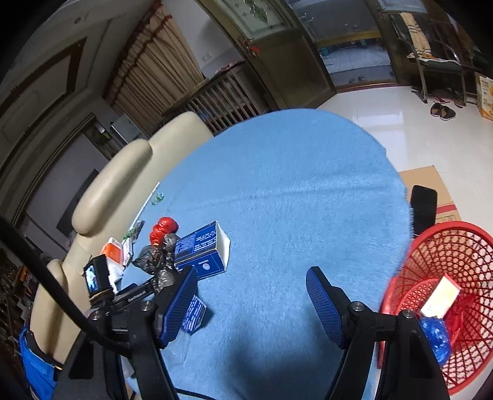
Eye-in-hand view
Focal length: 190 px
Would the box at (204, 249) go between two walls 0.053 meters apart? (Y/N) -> N
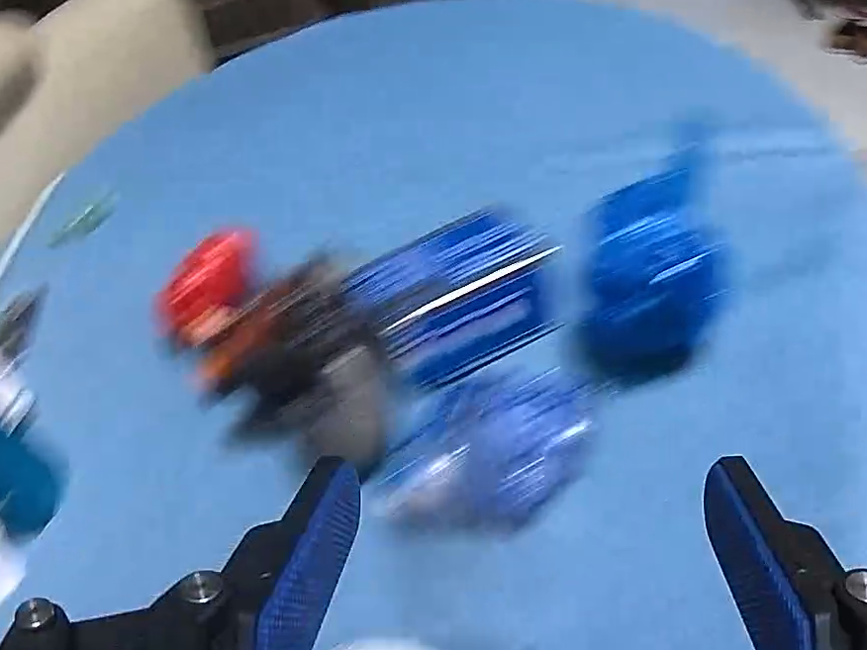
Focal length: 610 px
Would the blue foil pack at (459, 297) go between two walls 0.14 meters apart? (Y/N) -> Y
